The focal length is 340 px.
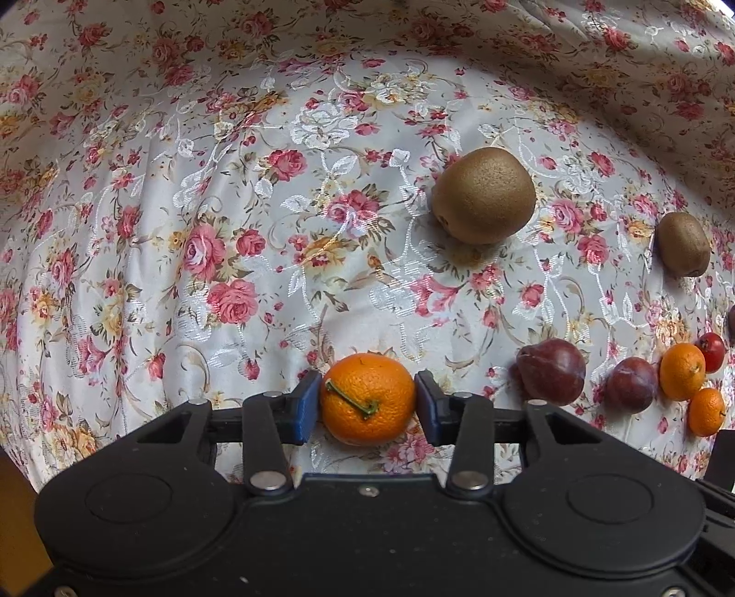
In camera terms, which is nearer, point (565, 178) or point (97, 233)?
point (97, 233)

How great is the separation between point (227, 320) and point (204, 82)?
212 mm

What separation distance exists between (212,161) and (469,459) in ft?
0.705

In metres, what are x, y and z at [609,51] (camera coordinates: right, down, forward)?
(0.190, -0.198, 0.166)

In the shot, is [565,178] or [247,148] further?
[565,178]

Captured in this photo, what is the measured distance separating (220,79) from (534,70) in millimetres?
277

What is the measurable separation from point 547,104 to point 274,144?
8.79 inches

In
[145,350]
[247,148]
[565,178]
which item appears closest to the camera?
[145,350]

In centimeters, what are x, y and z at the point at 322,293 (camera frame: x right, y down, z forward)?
(-2.5, -0.3, 17.5)

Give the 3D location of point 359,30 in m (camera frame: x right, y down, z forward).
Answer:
(-0.010, -0.232, 0.229)

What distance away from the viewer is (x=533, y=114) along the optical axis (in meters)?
0.221

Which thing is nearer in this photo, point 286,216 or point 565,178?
point 286,216

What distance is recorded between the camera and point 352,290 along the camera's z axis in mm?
177

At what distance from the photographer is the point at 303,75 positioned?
0.217m

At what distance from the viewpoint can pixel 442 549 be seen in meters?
0.043

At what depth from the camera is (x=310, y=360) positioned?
0.166m

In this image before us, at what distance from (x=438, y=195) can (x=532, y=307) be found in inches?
3.32

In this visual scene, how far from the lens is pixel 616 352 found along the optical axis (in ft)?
0.603

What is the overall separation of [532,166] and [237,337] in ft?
0.718

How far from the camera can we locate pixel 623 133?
0.236 metres

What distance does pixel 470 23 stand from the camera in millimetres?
206

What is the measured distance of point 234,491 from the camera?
5.5cm

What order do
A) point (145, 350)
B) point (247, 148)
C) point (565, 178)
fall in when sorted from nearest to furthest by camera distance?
point (145, 350) < point (247, 148) < point (565, 178)
